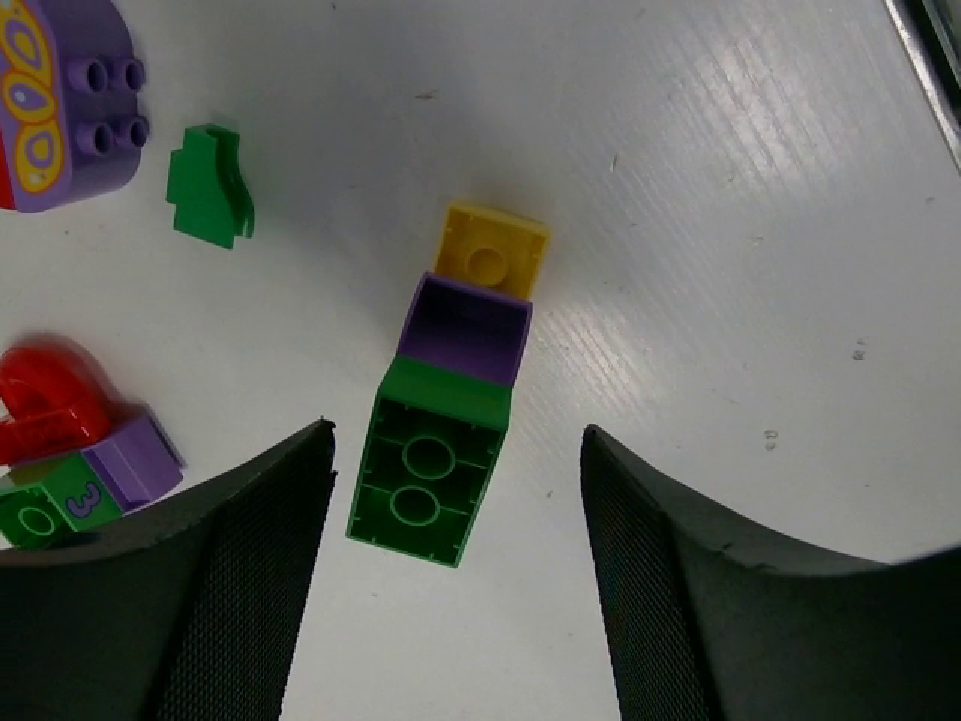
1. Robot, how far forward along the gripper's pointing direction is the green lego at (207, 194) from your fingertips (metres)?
Approximately 0.071m.
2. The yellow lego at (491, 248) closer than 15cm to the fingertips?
yes
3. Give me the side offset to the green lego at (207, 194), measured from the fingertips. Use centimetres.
Maybe 7.7cm left.
